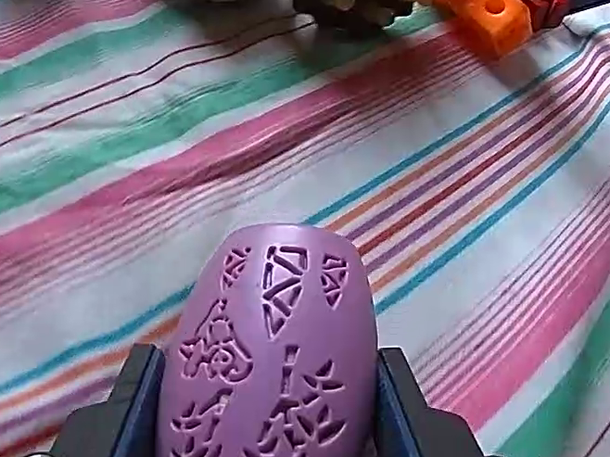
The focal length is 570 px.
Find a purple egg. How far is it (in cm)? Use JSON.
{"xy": [264, 398], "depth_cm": 9.5}
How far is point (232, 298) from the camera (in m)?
0.110
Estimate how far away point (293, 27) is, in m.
0.203
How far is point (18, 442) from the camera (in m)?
0.110
